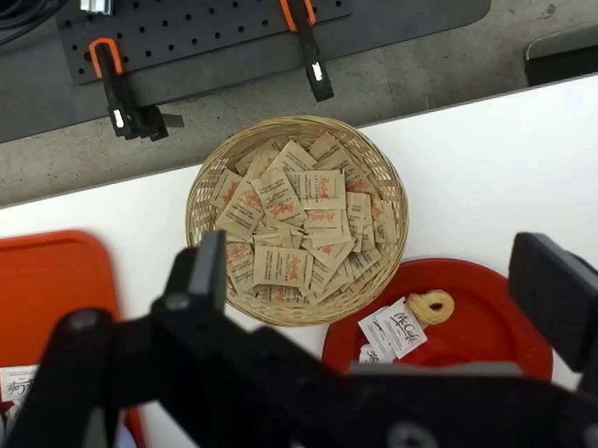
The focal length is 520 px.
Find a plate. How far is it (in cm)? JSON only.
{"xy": [493, 335], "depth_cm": 61.9}
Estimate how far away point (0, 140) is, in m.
0.60
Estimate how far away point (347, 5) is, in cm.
51.8
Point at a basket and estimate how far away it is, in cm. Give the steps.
Location: (396, 202)
Edge pixels: (242, 132), (359, 309)
Span in pixels = √((359 − 242)² + (309 − 132)²) = 212 px
Actual span ≈ 22.2 cm
Distance = focal length × actual span ÷ span in pixels = 520 × 22.2 ÷ 212 = 54.5 cm
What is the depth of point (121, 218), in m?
0.63
